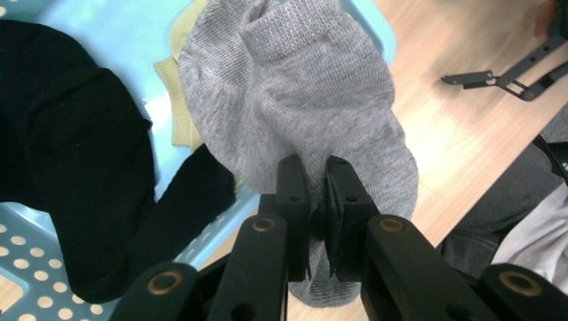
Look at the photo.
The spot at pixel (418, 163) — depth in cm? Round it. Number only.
29
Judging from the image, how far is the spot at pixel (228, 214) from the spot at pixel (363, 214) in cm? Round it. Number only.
13
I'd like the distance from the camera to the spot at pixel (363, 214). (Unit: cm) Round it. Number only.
8
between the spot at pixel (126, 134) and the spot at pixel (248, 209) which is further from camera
spot at pixel (126, 134)
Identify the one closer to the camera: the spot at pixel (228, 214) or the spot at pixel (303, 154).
spot at pixel (303, 154)
